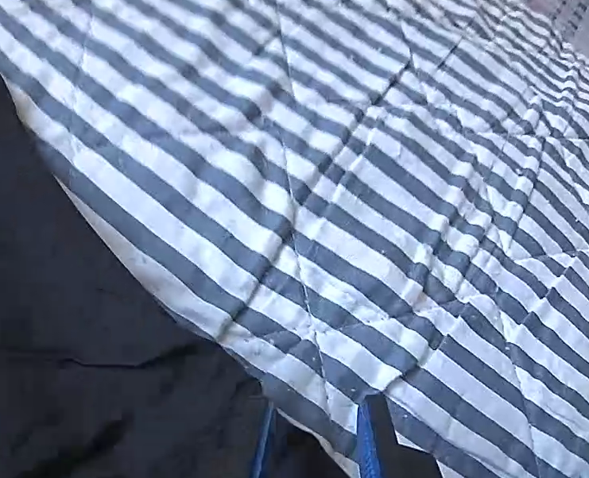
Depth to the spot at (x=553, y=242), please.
The spot at (x=553, y=242) sits 0.254 m from the camera.
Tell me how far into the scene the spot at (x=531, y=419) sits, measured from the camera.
The camera is separated from the spot at (x=531, y=419) by 0.201 m.
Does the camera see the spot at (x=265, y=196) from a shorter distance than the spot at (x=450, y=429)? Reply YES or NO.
NO.
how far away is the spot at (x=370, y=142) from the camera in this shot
The camera's distance to the spot at (x=370, y=142) comes out to 0.250 m.
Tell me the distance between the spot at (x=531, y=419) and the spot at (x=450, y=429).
The estimated distance from the spot at (x=450, y=429) to the spot at (x=531, y=419) is 0.047 m.
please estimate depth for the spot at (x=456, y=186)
In camera coordinates, the spot at (x=456, y=186) has a depth of 0.251 m.
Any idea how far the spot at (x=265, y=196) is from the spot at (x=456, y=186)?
The distance from the spot at (x=265, y=196) to the spot at (x=456, y=186) is 0.105 m.
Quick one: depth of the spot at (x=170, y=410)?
Seen from the camera, the spot at (x=170, y=410) lies at a depth of 0.159 m.
